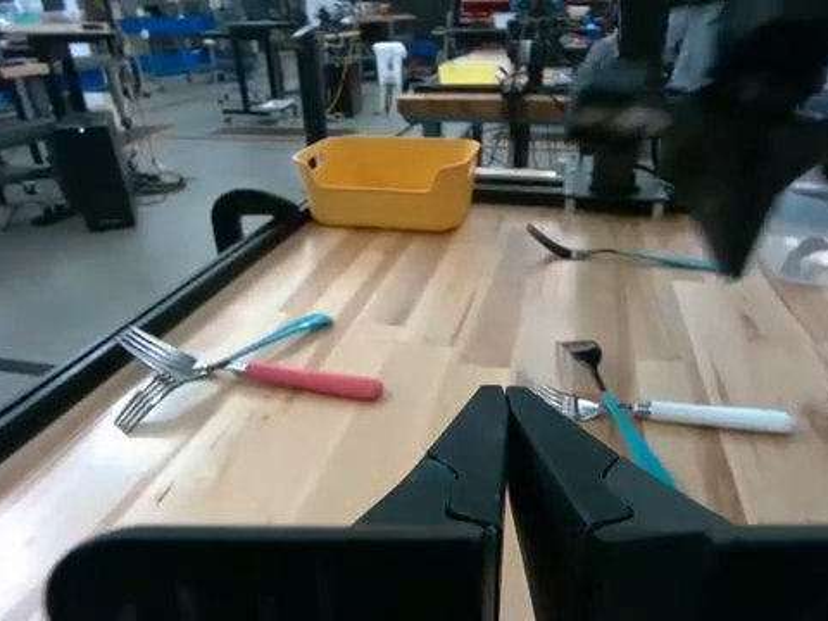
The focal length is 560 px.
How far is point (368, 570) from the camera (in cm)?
3.5
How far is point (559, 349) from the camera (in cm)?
42.3
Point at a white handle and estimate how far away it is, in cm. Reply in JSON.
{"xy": [754, 420], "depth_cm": 33.4}
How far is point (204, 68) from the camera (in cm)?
585.9
